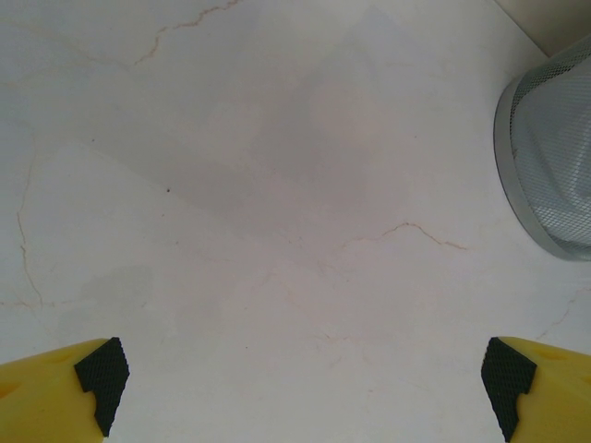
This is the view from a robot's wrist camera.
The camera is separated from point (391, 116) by 0.30m.
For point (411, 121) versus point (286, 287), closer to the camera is point (286, 287).
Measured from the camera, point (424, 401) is 0.27m away.
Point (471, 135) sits 0.34m from the camera.
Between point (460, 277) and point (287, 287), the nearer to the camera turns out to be point (287, 287).
